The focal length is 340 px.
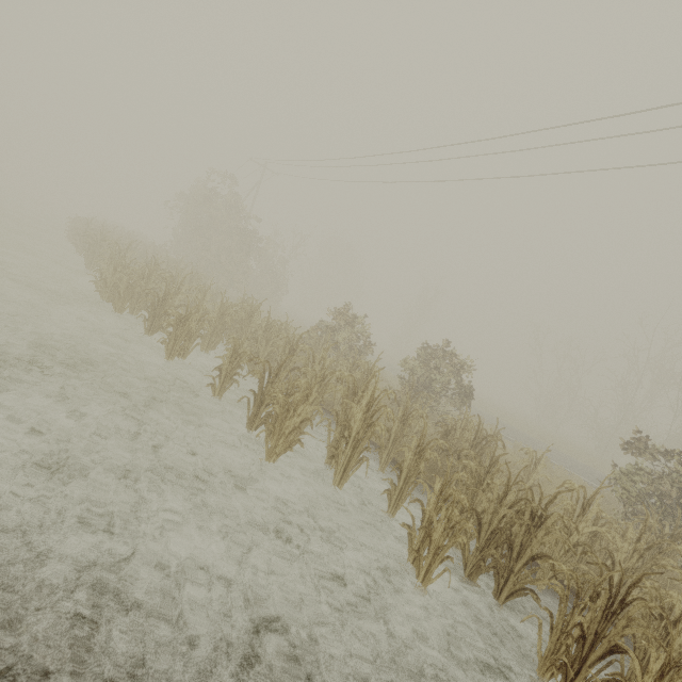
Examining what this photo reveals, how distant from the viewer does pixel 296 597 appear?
3207 millimetres

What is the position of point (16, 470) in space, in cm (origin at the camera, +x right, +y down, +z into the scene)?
(-309, 123, 325)

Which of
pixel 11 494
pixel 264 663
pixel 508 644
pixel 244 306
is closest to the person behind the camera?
pixel 264 663

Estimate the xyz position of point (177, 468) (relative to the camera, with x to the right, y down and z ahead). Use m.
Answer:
(-2.06, 1.61, 4.30)

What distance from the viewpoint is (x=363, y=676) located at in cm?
275

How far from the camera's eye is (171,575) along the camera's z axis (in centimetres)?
288

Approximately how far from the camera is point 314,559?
149 inches

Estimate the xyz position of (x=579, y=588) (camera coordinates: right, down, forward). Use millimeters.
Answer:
(2301, 2394, 3295)

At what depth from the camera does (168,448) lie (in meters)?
4.64

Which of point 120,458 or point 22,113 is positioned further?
point 22,113

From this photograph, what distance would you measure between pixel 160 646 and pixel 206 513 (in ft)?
4.73

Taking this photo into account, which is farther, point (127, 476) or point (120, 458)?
point (120, 458)

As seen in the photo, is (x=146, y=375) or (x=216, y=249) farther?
(x=216, y=249)

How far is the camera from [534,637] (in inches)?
159

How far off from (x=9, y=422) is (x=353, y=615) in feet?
13.9

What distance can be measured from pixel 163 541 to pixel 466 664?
312cm

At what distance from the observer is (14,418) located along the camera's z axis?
12.9 ft

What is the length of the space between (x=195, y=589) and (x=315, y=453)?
3640 millimetres

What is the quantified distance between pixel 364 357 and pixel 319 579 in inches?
385

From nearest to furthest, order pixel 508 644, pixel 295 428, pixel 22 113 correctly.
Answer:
pixel 508 644
pixel 295 428
pixel 22 113

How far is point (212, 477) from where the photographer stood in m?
4.41
